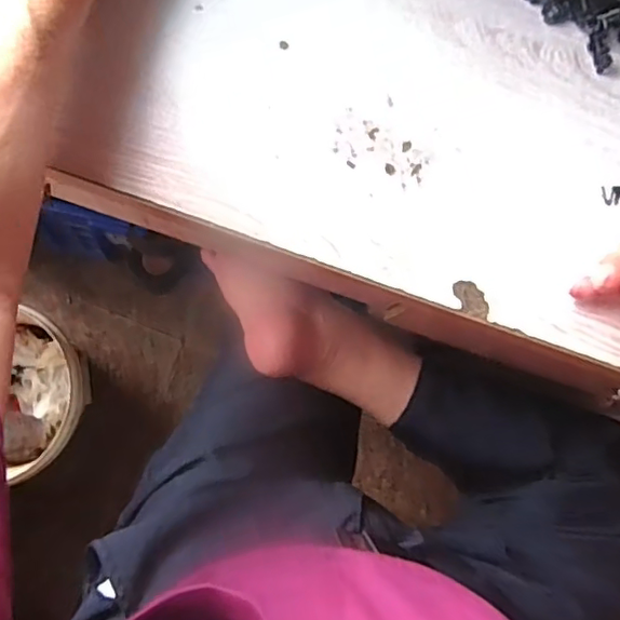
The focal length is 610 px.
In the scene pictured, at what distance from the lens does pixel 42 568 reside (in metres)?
1.108

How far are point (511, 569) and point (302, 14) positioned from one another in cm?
47.7

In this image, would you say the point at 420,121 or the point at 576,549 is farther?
the point at 576,549

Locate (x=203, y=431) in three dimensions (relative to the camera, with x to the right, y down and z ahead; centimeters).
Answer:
(-10.3, 11.3, 57.5)

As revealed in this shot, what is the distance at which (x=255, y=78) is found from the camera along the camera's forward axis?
0.410 meters

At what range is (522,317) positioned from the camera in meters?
0.417

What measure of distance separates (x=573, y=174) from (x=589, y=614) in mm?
360

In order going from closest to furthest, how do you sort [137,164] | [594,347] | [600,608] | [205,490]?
[137,164], [594,347], [205,490], [600,608]

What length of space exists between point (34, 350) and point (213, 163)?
0.751m

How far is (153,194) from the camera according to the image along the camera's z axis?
381 mm

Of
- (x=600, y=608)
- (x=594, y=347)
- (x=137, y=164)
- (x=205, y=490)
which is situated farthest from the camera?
(x=600, y=608)

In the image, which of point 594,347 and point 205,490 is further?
point 205,490

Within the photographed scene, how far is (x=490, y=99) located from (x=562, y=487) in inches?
13.87

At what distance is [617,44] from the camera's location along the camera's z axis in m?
0.456

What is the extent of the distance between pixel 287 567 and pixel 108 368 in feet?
2.557

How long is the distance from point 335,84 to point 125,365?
818 mm

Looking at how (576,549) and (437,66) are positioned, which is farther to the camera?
(576,549)

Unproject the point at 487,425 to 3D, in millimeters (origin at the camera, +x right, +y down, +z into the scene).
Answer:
(158, 104, 621)

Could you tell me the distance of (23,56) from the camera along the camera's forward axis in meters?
0.307

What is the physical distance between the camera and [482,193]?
426 millimetres

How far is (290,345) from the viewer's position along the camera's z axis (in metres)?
0.555

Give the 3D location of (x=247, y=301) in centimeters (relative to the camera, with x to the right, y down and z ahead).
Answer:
(-6.3, -0.9, 58.6)

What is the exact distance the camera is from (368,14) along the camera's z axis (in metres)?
0.430
